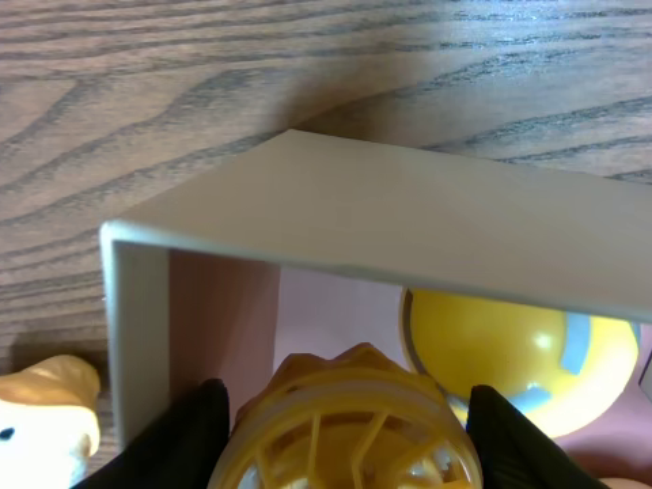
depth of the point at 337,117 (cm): 13.6
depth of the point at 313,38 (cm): 12.9
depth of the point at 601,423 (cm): 15.5
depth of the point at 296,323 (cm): 16.3
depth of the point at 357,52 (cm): 12.8
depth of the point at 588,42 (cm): 11.6
